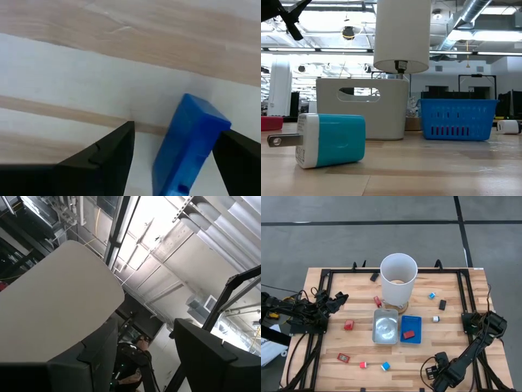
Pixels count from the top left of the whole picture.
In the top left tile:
Work out how far left or right the blue block at pixel (191, 142) is from the claw. Tell me briefly.

Best guess: 0.007 m to the right.

